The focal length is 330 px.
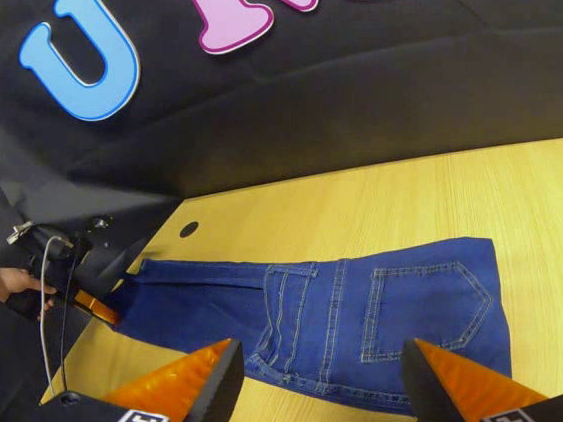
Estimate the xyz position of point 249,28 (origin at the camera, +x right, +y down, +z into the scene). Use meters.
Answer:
(-0.050, -0.287, 0.376)

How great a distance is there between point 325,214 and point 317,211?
2.2cm

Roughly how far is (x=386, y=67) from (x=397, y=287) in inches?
12.71

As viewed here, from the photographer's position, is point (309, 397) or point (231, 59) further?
point (231, 59)

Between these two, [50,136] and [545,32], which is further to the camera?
[50,136]

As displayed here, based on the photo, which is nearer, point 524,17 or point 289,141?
point 524,17

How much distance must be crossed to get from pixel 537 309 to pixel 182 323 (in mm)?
495

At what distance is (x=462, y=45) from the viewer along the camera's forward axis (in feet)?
1.021

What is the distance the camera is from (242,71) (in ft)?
1.443

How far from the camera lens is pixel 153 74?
0.472 meters

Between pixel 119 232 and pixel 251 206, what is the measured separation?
1.794 feet

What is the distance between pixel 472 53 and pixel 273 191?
1.561 feet

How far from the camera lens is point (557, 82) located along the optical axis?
28.8cm

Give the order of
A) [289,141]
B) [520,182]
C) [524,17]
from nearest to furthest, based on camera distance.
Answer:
[524,17], [520,182], [289,141]

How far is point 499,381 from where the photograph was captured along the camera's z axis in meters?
0.085

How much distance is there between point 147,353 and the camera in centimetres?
46.8

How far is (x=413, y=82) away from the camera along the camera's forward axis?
15.19 inches

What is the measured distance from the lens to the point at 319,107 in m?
0.468

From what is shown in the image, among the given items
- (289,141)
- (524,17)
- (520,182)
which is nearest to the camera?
(524,17)

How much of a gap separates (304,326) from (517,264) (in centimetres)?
25.0

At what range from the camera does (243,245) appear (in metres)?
0.578

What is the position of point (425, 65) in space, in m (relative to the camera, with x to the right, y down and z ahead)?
(0.189, -0.224, 0.357)

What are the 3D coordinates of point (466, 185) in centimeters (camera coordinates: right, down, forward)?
(27.1, -4.3, 41.3)
